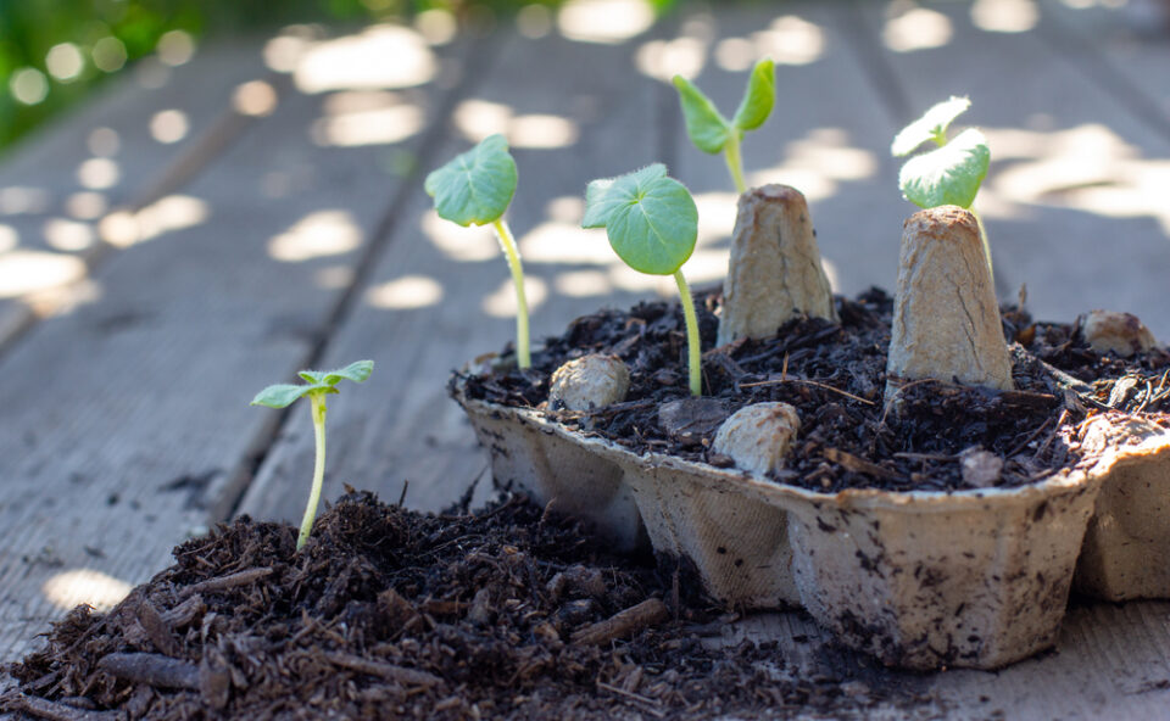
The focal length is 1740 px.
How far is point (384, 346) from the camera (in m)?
0.525
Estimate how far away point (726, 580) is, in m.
0.362
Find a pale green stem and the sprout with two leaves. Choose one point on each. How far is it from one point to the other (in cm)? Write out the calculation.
Pale green stem: at (316, 468), depth: about 36.0 cm
Sprout with two leaves: at (486, 205), depth: about 36.4 cm
Gap across the image: about 6.5 cm
Depth gap = 36.4 - 36.0 = 0.4 cm
Distance = sqrt(gap across the image^2 + depth gap^2) = sqrt(6.5^2 + 0.4^2) = 6.5 cm
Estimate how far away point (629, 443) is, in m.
0.352
